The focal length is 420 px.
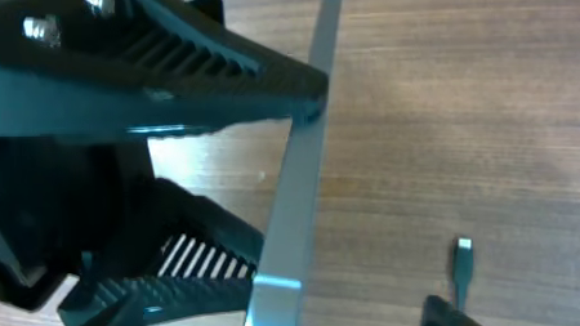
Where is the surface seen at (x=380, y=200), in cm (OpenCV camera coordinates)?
(6.7, 2.8, 31.2)

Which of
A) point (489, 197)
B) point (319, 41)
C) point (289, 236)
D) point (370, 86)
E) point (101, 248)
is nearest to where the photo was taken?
point (289, 236)

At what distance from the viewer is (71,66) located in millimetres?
85

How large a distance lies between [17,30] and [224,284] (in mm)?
94

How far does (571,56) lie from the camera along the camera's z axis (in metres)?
0.296

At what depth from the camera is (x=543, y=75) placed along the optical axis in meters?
0.298

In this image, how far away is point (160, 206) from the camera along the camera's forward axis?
0.554 feet

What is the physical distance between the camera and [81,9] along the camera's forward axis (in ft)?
0.336

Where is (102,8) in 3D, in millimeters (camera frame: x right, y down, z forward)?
(-48, -40, 106)

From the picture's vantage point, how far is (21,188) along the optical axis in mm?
114

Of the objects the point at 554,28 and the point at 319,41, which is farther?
the point at 554,28

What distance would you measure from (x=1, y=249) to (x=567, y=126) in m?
0.330

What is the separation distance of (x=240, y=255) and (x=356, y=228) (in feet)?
0.573

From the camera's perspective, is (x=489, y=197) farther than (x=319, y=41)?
Yes

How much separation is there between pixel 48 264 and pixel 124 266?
0.080ft

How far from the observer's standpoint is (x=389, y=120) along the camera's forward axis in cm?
31.7

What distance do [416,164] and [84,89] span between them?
263mm

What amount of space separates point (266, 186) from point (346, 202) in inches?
2.51

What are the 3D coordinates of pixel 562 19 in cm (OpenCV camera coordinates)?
(19.6, -10.3, 30.0)

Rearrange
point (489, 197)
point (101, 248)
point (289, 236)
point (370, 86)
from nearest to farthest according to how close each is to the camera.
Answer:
point (289, 236), point (101, 248), point (489, 197), point (370, 86)

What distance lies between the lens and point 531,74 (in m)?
0.300

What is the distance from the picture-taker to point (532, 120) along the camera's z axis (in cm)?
29.6

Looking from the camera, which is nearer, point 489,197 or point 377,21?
point 489,197
